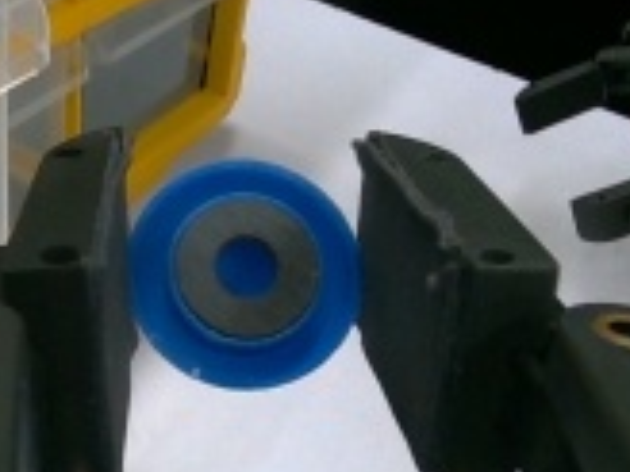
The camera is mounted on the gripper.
Could you check if point [101, 174] is closer to the camera than 2 in?
(A) No (B) Yes
(A) No
How far apart are point [190, 435] and point [489, 255] in real space, point to point?
(A) 5.4 in (B) 2.9 in (C) 10.2 in
(C) 10.2 in
Along the optical axis, what's the offset from point [466, 282] to point [190, 435]?
(A) 18.6 in (B) 9.5 in (C) 4.8 in
(B) 9.5 in
What is the depth separation between point [489, 255] and point [117, 40], the farther of the two?
(A) 5.3 in (B) 10.5 in
(B) 10.5 in
Tell me which of point [228, 470] and point [48, 331] is more distant from the lens.
(A) point [228, 470] (B) point [48, 331]
(A) point [228, 470]
Judging from the image, how far is point [117, 40] from point [466, 282]?
(A) 38.1 in (B) 21.2 in (C) 6.6 in (D) 11.8 in
(D) 11.8 in
